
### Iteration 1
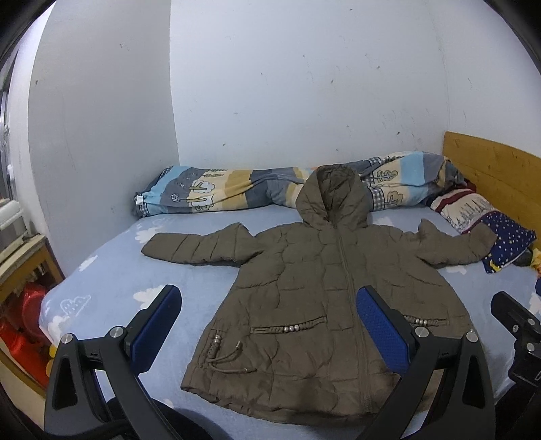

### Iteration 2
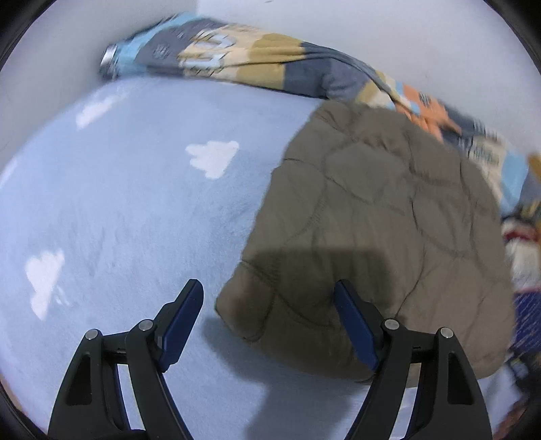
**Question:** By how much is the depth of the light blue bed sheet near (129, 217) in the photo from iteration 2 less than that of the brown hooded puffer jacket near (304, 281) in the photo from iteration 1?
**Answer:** 23.2 cm


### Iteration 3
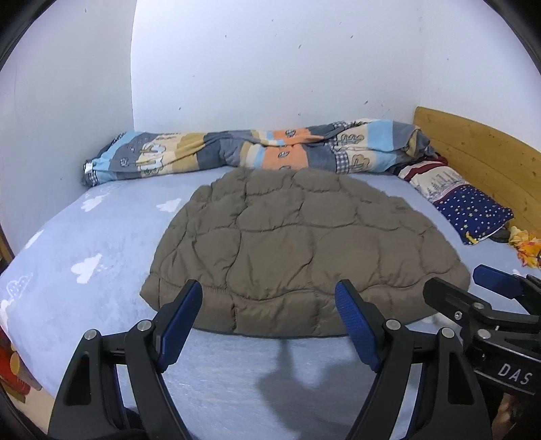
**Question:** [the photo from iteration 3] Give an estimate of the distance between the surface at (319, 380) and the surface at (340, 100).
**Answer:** 130.8 cm

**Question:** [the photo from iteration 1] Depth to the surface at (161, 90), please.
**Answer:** 100.8 cm

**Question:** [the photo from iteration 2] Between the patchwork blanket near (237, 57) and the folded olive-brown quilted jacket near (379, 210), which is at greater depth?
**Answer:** the patchwork blanket

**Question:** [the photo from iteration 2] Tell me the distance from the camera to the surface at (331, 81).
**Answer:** 37.4 cm

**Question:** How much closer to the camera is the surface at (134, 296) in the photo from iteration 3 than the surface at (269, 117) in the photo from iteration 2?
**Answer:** 6.3 cm

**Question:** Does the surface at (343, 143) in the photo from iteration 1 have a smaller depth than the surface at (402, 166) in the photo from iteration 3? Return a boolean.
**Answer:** false

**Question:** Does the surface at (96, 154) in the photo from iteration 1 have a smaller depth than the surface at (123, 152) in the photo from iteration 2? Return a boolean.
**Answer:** false

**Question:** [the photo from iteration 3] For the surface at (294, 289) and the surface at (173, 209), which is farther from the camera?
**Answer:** the surface at (173, 209)

